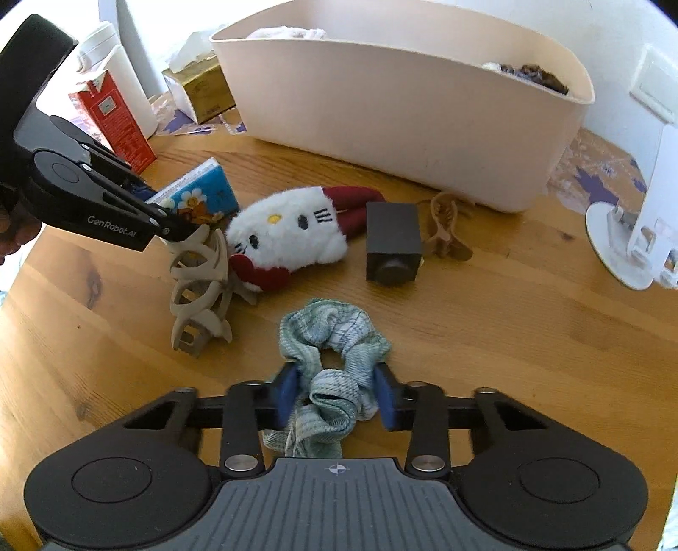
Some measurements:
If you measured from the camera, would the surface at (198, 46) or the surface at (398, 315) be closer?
Of the surface at (398, 315) and the surface at (198, 46), the one nearer the lens is the surface at (398, 315).
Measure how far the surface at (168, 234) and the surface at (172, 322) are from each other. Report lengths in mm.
A string stretched from the surface at (168, 234) to the surface at (172, 322) would measure 69 mm.
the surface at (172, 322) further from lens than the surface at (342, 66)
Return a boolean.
true
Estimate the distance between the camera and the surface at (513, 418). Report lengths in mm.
The distance from the camera to the surface at (513, 418) is 75 mm.
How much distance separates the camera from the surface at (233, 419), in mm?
Judging by eye, the surface at (233, 419) is 75 mm from the camera.
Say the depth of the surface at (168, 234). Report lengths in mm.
The surface at (168, 234) sits 176 mm from the camera.
